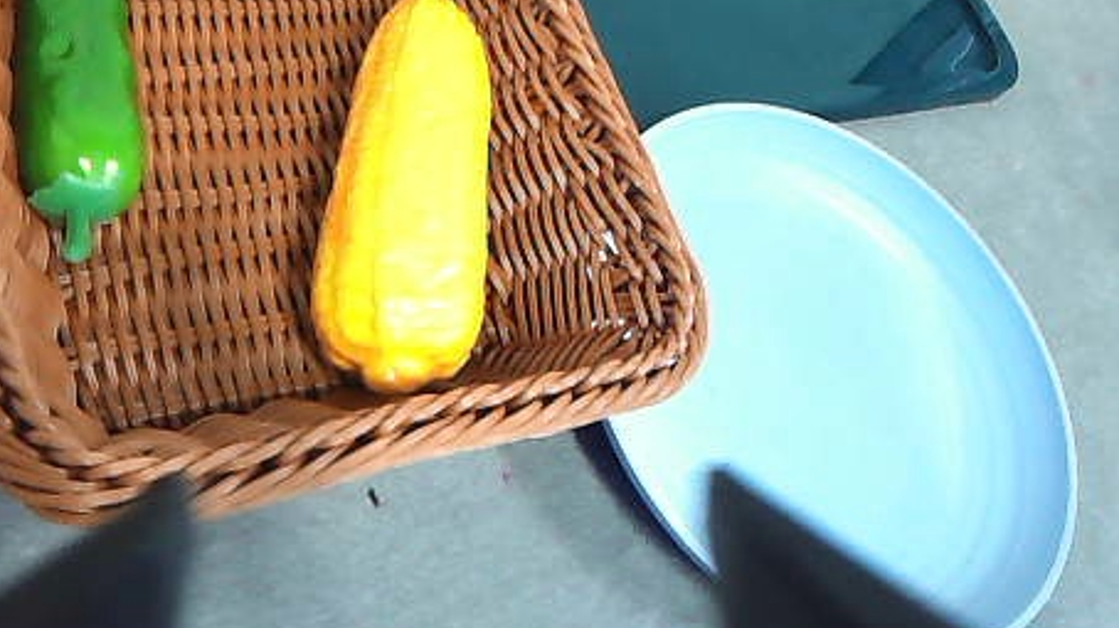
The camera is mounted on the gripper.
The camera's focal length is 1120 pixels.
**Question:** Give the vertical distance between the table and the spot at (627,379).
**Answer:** 2.5 inches

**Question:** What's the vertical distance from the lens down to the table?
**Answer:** 12.0 inches

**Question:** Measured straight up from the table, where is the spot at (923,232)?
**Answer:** 0.7 inches

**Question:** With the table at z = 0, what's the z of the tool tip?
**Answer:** 7.5 inches

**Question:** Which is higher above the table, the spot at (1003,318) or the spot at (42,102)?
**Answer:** the spot at (42,102)

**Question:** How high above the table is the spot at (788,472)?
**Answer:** 0.0 inches

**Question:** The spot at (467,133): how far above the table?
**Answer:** 2.1 inches

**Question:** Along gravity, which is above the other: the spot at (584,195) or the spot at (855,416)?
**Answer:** the spot at (584,195)

